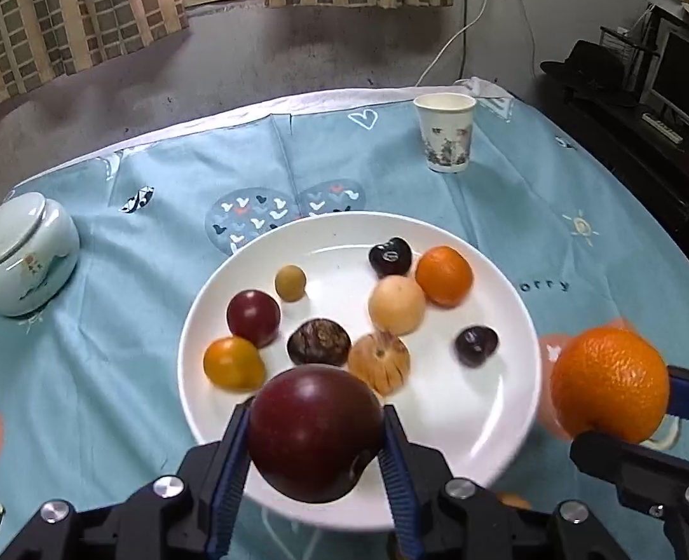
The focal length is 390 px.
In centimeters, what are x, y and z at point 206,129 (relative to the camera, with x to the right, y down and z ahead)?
(-19.5, -22.4, 51.6)

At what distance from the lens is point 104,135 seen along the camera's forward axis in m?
0.874

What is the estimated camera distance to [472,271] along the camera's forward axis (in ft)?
0.975

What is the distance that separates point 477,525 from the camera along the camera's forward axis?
6.2cm

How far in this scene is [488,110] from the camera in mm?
543

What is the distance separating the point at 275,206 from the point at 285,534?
1.019 feet

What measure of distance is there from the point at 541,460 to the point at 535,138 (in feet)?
1.438

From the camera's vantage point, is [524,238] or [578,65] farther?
[578,65]

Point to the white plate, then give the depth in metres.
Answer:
[478,414], 0.249 metres

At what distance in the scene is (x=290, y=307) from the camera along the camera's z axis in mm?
310

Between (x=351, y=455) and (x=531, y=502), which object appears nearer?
(x=351, y=455)

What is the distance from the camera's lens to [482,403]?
254 millimetres

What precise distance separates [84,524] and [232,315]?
21.1 centimetres

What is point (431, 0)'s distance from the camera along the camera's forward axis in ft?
2.490

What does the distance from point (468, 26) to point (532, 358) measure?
1.080m

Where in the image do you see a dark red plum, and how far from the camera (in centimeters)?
[314,433], 9.2 centimeters

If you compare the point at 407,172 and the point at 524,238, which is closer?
the point at 524,238

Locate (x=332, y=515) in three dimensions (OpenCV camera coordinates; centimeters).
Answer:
(-0.4, 13.0, 18.8)

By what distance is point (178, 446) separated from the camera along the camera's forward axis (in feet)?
0.772
